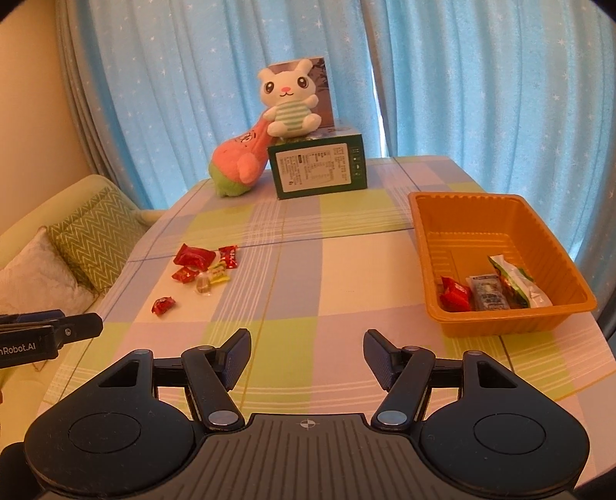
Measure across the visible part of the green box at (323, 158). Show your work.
True size ≈ 20.3 cm
Opposite edges: (270, 165), (364, 153)
Size in pixels = sqrt((364 - 270)^2 + (165 - 153)^2) = 95 px
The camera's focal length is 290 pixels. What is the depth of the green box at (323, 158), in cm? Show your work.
Depth = focal length * true size / size in pixels = 290 * 20.3 / 95 = 62.0 cm
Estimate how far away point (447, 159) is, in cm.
73.4
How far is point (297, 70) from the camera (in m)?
0.540
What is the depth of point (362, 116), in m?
0.755
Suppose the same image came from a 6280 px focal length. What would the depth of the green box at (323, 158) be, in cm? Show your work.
Depth = focal length * true size / size in pixels = 6280 * 20.3 / 95 = 1341.9 cm
